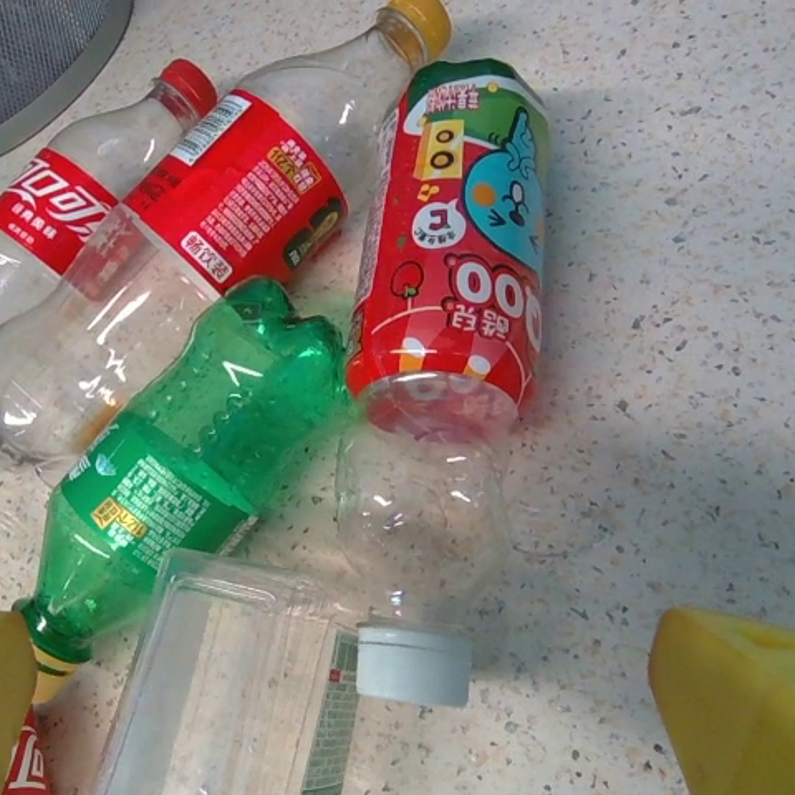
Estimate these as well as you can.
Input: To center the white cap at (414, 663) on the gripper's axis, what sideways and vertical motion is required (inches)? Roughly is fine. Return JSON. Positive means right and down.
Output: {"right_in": 1, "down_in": 2}
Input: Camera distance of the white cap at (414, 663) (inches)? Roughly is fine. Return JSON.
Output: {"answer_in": 6}
